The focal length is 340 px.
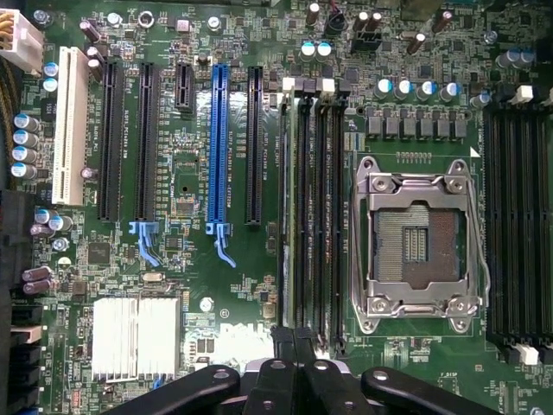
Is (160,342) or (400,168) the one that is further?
(400,168)

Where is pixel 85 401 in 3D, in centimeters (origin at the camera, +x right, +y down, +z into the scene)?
(-10.7, 10.7, 18.9)

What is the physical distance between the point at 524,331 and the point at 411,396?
164 millimetres

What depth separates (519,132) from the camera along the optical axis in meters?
0.206

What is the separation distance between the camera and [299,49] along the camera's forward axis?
0.675 feet

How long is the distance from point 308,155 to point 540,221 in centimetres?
14.6

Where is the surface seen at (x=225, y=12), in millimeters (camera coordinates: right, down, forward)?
(-31, -121, 205)

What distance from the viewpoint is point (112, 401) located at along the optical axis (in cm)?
19.0

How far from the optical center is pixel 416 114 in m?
0.207

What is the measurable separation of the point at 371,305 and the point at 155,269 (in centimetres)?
12.5

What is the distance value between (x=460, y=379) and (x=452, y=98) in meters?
0.168

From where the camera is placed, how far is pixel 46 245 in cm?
19.2

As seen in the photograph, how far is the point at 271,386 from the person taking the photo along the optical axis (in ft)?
0.285

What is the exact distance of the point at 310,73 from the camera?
205mm

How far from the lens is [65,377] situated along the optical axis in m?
0.189

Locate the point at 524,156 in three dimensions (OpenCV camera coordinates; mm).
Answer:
(151, -33, 205)

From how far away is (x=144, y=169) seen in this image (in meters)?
0.193

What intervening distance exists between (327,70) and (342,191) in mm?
74

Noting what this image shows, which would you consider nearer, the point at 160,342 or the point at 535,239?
the point at 160,342

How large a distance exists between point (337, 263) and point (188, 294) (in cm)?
8.7
